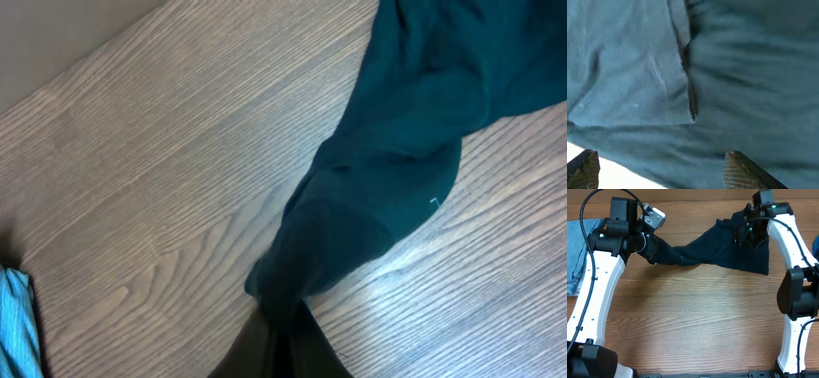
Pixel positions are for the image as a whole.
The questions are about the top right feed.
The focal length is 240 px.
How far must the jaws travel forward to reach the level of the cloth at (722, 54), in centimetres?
8.7 centimetres
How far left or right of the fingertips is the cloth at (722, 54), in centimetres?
4.3 centimetres right
